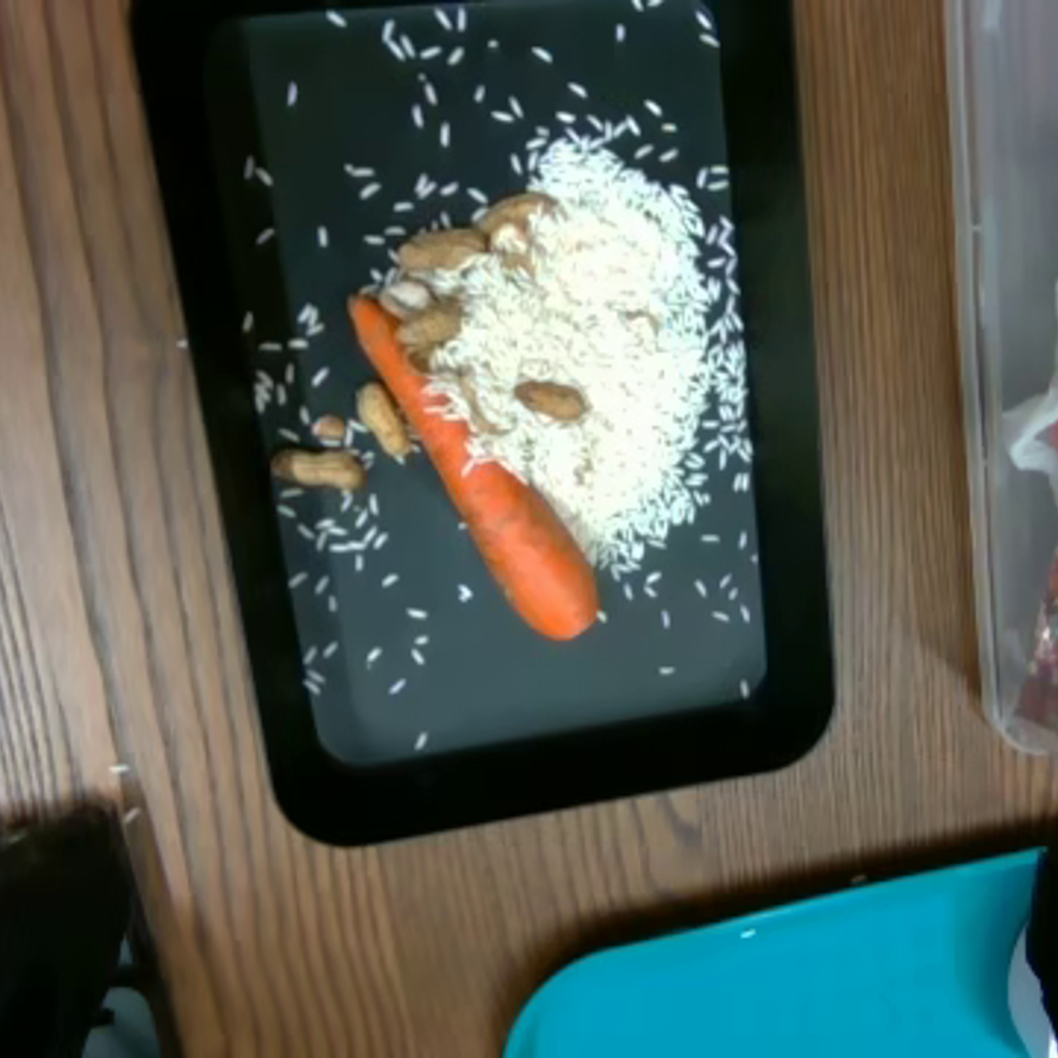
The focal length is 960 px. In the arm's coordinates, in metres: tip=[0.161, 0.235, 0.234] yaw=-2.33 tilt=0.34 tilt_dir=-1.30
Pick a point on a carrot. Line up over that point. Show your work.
Carrot: at (536, 562)
Spot straight below the gripper: (452, 518)
Gap right in the picture ≈ 0.025 m
Gap up in the picture ≈ -0.012 m
Picture right, in the arm's axes = (cos(yaw), sin(yaw)) = (cos(-2.33), sin(-2.33)) = (-0.688, -0.725)
Picture up, in the arm's axes = (-sin(yaw), cos(yaw)) = (0.725, -0.688)
Move = gap right · picture right + gap up · picture up = 0.025 · (-0.688, -0.725) + (-0.012) · (0.725, -0.688) = (-0.026, -0.010) m
Goal = tip + move = (0.161, 0.235) + (-0.026, -0.010) = (0.135, 0.225) m
Distance to move = √((-0.026)² + (-0.010)²) = 0.028 m
Lined up already (within 0.02 m)? 0.028 ≥ 0.02, so no
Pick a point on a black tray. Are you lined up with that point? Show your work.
Black tray: at (686, 700)
Spot straight below the gripper: (452, 518)
Gap right in the picture ≈ 0.085 m
Gap up in the picture ≈ -0.071 m
Picture right, in the arm's axes = (cos(yaw), sin(yaw)) = (cos(-2.33), sin(-2.33)) = (-0.688, -0.725)
Picture up, in the arm's axes = (-sin(yaw), cos(yaw)) = (0.725, -0.688)
Move = gap right · picture right + gap up · picture up = 0.085 · (-0.688, -0.725) + (-0.071) · (0.725, -0.688) = (-0.110, -0.013) m
Goal = tip + move = (0.161, 0.235) + (-0.110, -0.013) = (0.051, 0.222) m
Distance to move = √((-0.110)² + (-0.013)²) = 0.111 m
Lined up (within 0.02 m)? 0.111 ≥ 0.02, so no
